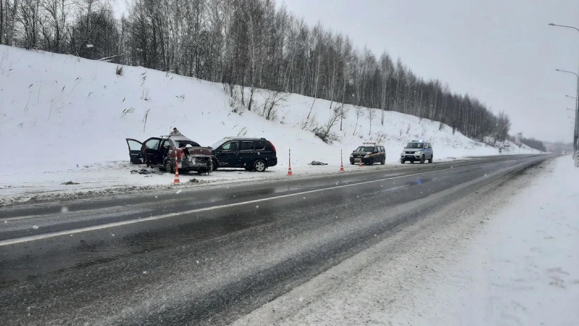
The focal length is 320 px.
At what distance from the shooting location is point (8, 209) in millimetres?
6867

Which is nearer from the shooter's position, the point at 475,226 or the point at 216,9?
the point at 475,226

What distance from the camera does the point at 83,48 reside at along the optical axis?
28562 mm

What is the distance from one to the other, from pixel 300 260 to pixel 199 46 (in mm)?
36489

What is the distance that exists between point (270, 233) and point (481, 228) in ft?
13.4

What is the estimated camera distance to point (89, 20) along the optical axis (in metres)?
30.2

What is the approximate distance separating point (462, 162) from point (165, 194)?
28.2m

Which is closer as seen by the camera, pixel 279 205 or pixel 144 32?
pixel 279 205

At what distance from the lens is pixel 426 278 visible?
3725 mm

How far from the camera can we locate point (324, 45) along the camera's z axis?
51969 millimetres

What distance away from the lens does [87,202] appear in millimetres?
7863

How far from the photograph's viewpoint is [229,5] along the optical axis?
34219 millimetres

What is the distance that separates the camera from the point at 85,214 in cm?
649

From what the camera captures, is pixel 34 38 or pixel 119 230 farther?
pixel 34 38

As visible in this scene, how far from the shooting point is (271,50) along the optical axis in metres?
36.0

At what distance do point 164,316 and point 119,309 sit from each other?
46cm

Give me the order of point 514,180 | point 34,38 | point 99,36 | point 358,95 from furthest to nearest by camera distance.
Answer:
point 358,95 > point 99,36 > point 34,38 > point 514,180

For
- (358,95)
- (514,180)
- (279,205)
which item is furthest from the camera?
(358,95)

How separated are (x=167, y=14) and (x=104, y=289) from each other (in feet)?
129

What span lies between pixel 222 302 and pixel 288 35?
171ft

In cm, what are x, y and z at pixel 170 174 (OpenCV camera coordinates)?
(-556, 51, 1477)

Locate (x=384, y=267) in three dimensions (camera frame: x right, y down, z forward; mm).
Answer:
(1209, 1324, 4031)

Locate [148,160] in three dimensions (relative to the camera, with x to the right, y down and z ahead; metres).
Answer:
(-6.69, -0.13, 14.98)
